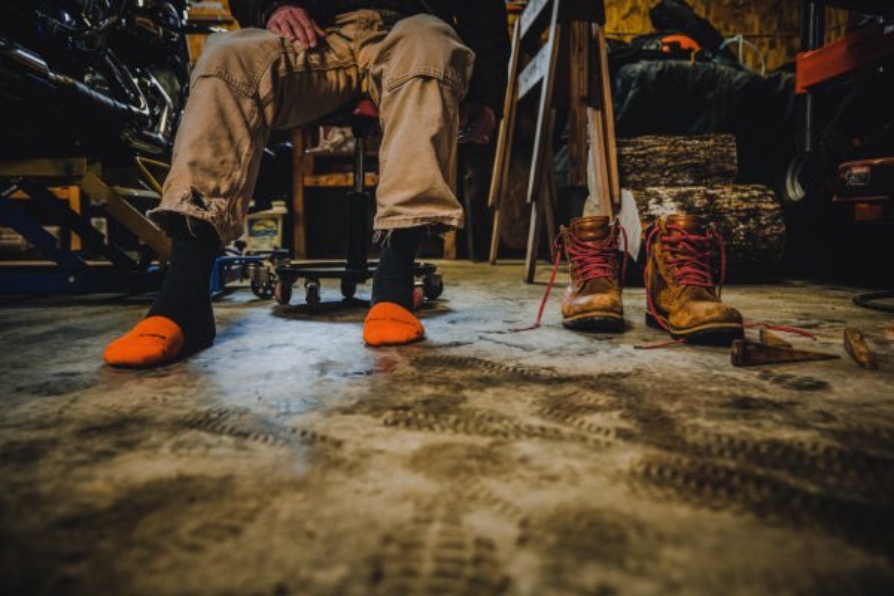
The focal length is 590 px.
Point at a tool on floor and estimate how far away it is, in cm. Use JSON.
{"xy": [771, 353], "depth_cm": 83.2}
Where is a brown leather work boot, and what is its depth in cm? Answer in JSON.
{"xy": [687, 283], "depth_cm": 102.2}
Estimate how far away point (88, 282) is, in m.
1.410
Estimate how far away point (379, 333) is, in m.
0.949
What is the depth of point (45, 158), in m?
1.416
